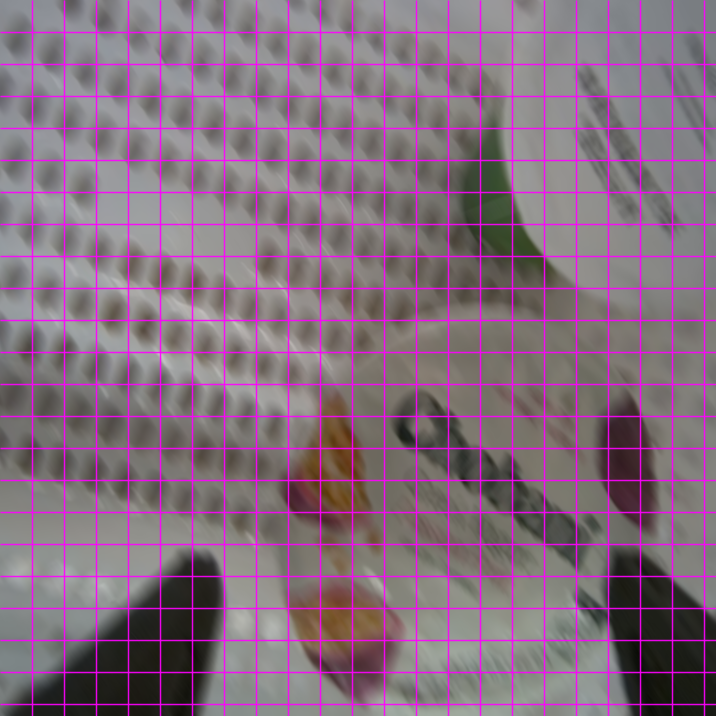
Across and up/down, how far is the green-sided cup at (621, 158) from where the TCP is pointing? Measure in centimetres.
right 4.2 / up 7.3
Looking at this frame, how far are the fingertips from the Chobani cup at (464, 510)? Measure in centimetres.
1.9
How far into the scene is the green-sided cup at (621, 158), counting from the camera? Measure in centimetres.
9.4
